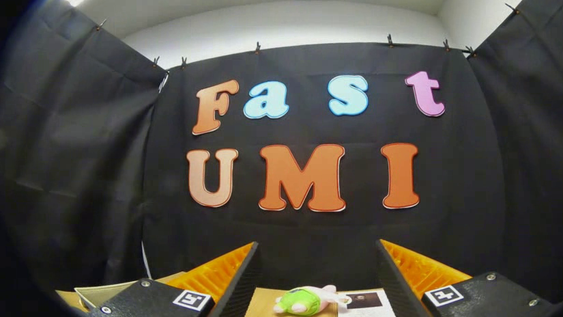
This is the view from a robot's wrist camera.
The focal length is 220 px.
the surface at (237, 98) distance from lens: 46.8 in
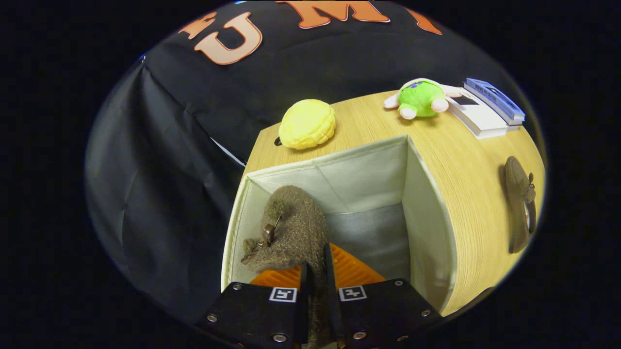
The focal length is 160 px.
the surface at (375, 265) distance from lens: 7.7 in
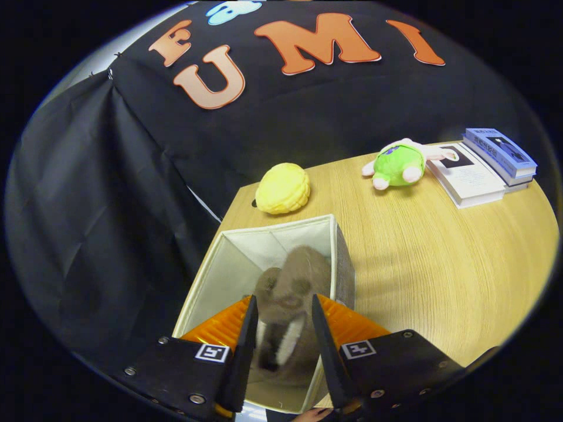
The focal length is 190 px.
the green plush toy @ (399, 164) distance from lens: 13.6 in
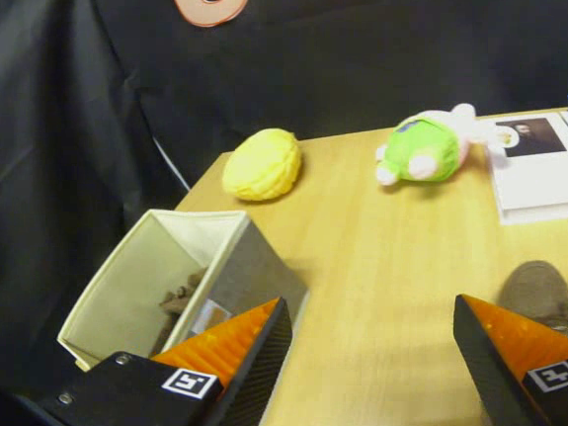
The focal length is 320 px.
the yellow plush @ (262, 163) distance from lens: 22.9 in
